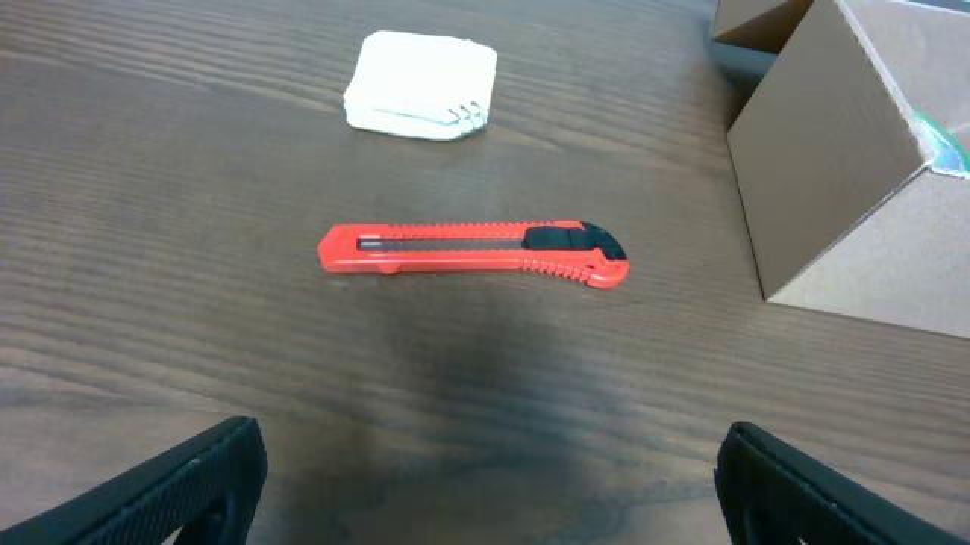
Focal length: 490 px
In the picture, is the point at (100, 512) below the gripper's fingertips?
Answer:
yes
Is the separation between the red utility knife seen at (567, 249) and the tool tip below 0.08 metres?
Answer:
no
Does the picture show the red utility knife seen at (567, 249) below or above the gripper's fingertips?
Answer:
above
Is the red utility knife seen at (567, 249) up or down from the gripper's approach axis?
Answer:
down
